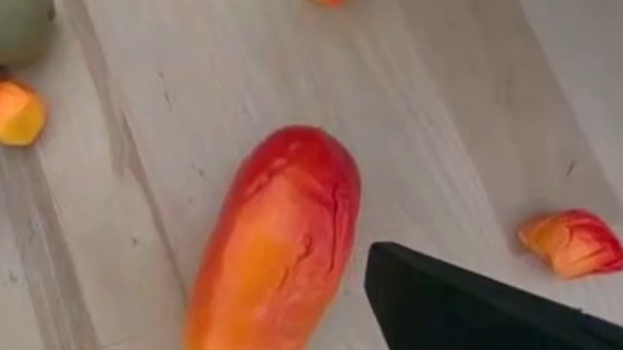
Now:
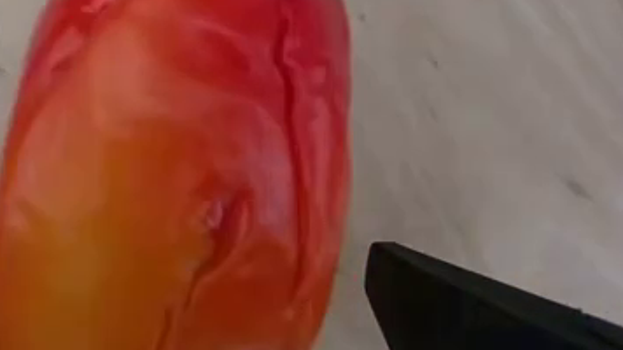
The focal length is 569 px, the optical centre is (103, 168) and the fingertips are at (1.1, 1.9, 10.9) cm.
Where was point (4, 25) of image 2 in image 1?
[207, 153]
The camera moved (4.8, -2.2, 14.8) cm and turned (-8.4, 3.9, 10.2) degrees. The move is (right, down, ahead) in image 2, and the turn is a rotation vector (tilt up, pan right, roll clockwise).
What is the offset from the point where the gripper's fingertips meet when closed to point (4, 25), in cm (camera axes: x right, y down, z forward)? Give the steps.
In image 1: (207, 153)
Lens distortion: small
With the camera's turn undone = (207, 153) rotated by (8.4, -3.9, -10.2) degrees = (157, 55)
Parallax in x = 157 - 4 = 153 px
Pixels from centre = 157 - 103 = 54 px
Depth = (focal length * move right - pixels from centre * move ahead) / parallax = (569 * 4.8 - 54 * 14.8) / 153 = (2731.2 - 799.2) / 153 = 1932 / 153 = 12.6 cm
Right of the camera = (x - centre x) * depth / focal length = (4 - 103) * 12.6 / 569 = -2.2 cm
Down from the camera = (y - centre y) * depth / focal length = (25 - 168) * 12.6 / 569 = -3.2 cm
From the fingertips = (right, down, depth) - fingertips = (-2.2, -3.2, 12.6) - (1.1, 1.9, 10.9) = (-3.3, -5.1, 1.7) cm
Would closing now pinch that exact spot? no
